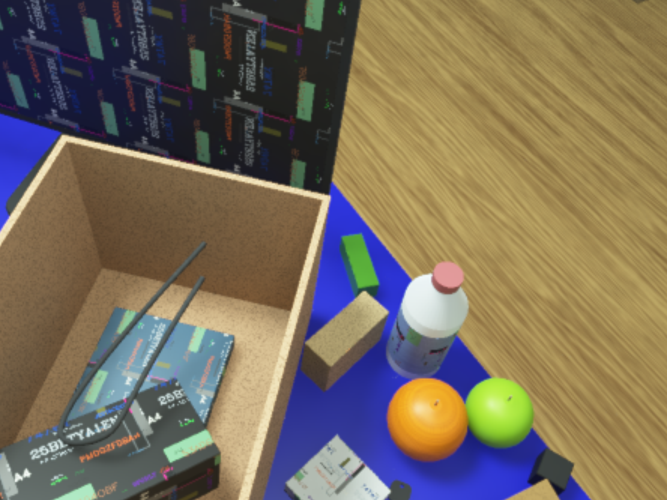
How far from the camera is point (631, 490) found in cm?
142.2

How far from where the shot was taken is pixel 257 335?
0.801 m

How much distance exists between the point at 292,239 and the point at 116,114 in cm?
25.1

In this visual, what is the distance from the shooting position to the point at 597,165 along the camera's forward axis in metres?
1.952

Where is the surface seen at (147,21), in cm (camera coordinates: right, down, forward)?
(-17.5, -21.6, 64.8)

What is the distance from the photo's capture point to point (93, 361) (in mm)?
739

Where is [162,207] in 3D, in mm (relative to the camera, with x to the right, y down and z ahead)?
(-173, -43, 708)

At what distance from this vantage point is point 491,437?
0.718 metres

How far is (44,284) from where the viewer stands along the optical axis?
684 millimetres

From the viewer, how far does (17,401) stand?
691 millimetres

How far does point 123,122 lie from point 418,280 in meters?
0.371

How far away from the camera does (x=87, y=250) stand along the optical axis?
0.773m

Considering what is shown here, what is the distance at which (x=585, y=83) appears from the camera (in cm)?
216.1

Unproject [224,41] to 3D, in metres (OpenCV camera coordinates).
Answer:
(-0.102, -0.195, 0.639)
